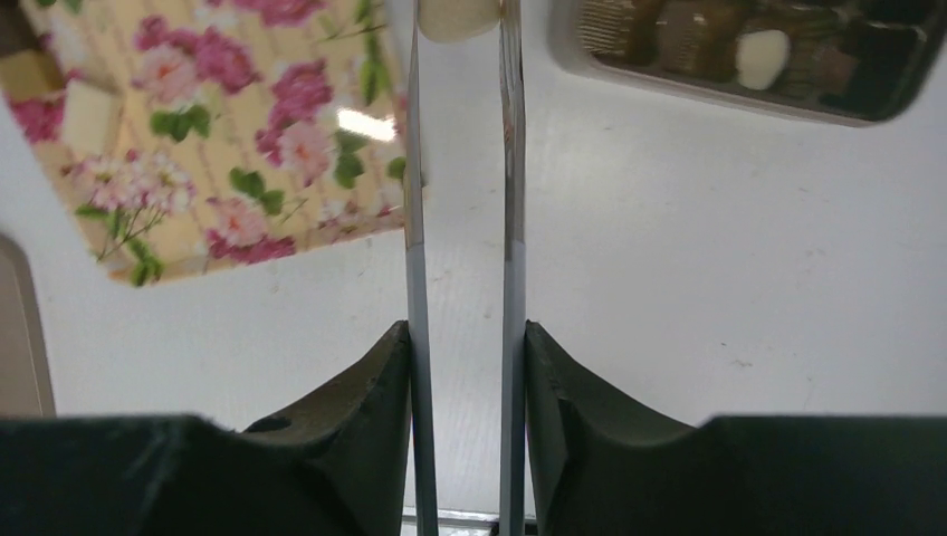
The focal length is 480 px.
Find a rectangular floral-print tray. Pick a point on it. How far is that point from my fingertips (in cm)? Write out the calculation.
Where the fingertips would meet: at (470, 330), depth ~ 14.9 cm
Rectangular floral-print tray: at (248, 175), depth ~ 29.3 cm
Ahead = object depth - fingertip depth = 29.3 - 14.9 = 14.4 cm
Right of the fingertips ~ -13.7 cm
Down from the fingertips ~ -7.7 cm
Straight-line distance = sqrt(ahead**2 + right**2 + down**2) = sqrt(14.4**2 + (-13.7)**2 + (-7.7)**2) = 21.3 cm
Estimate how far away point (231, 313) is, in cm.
33.1
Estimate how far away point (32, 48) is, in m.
0.253
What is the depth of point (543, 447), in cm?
10.1
